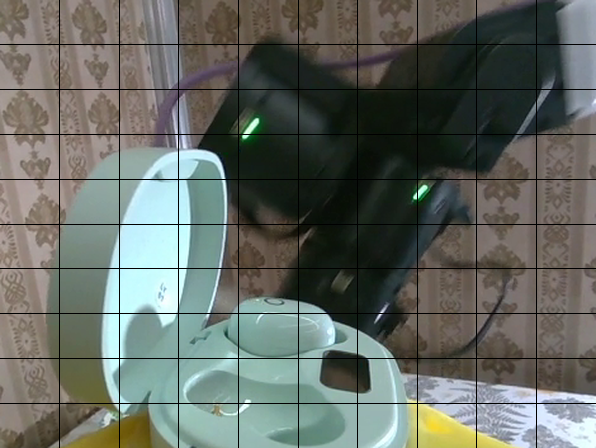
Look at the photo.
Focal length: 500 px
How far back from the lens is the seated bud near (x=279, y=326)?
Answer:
9.3 cm
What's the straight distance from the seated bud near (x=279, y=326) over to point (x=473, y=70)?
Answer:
16.5 cm
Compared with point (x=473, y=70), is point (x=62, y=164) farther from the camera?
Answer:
yes
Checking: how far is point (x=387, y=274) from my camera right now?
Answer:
23.0 cm
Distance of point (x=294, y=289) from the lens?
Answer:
23.6 cm
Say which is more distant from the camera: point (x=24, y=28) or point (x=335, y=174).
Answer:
point (x=24, y=28)
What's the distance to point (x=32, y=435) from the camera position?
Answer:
62.4 cm
